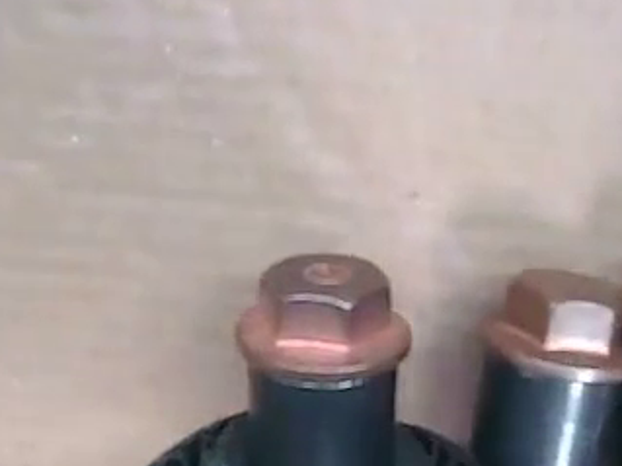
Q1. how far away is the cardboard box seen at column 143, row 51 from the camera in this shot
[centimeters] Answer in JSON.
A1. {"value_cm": 13.2}

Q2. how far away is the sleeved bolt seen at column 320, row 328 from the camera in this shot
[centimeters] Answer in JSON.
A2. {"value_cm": 10.4}

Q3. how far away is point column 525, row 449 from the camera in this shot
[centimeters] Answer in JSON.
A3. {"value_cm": 11.0}

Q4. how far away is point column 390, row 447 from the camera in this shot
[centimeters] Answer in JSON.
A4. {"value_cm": 11.0}

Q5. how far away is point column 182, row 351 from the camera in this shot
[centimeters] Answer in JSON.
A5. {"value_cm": 13.9}

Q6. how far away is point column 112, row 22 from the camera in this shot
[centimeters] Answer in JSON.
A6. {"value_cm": 13.2}

